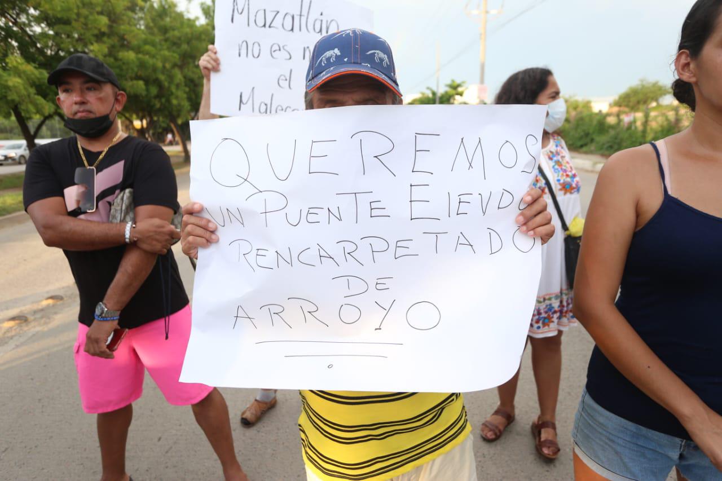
### Estimate the distance between the camera and the black shoulder strap bag. No need to be exact. Tell me briefly.
Maybe 2.1 m.

### depth from camera for the woman in white embroidered dress at 550,270
No need to be exact. Tell me briefly.
Close to 2.1 m.

### Please compare the blue baseball cap at 352,58 and the black baseball cap at 84,68 and say which is nearer to the camera. Tell me briefly.
the blue baseball cap

